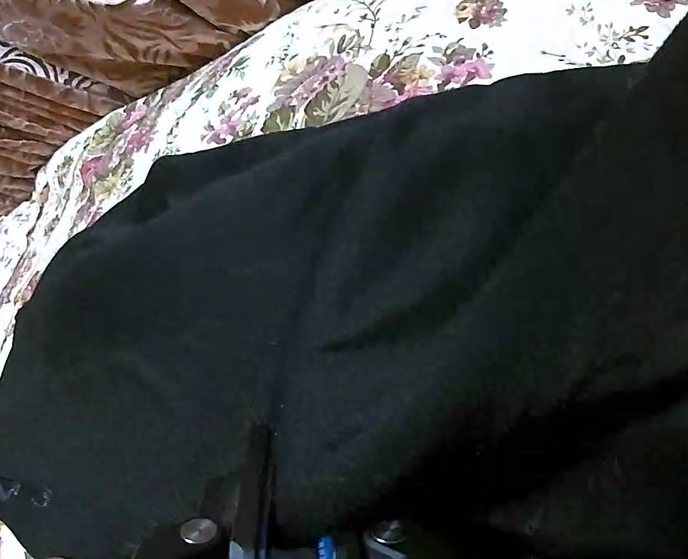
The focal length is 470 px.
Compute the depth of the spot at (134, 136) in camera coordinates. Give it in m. 0.487 metres.
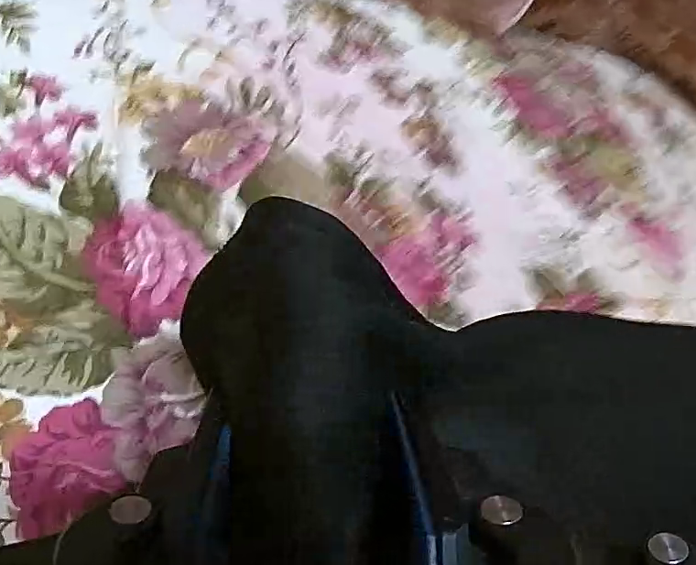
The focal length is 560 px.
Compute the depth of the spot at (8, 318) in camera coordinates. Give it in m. 0.156 metres.
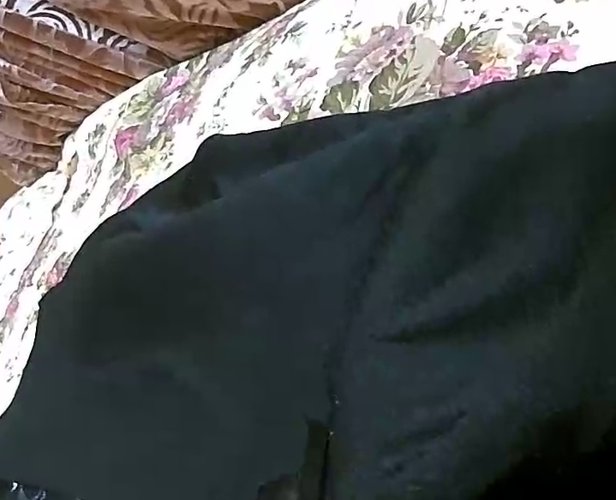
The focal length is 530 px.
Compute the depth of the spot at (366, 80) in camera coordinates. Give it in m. 0.299 metres.
